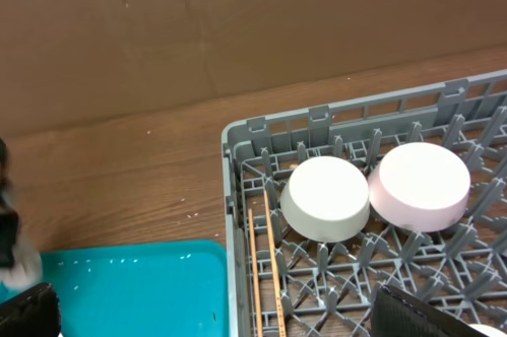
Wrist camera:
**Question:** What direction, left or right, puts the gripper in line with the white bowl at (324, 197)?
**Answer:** From what I can see, right.

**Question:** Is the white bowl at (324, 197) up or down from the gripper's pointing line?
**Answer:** For pointing at the white bowl at (324, 197), the required vertical shift in the tool frame is down.

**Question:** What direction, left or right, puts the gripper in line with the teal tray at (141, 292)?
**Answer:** From what I can see, left.

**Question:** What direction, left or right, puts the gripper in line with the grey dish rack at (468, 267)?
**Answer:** From what I can see, right.

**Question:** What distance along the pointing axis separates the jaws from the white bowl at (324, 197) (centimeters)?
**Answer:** 29.6 cm ahead.

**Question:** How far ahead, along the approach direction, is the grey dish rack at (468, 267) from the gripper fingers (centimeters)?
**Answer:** 24.9 cm or so.

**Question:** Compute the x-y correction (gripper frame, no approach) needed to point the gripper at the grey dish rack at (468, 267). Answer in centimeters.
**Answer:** Shift 30.9 cm to the right and 19.0 cm down.

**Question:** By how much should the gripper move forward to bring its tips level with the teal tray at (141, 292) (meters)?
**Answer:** About 0.315 m.

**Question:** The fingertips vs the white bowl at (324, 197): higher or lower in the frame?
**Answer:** The fingertips are lower in the frame.

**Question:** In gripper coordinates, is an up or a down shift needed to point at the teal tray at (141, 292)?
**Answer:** In the end effector's frame, pointing straight at the teal tray at (141, 292) requires the gripper to move down.

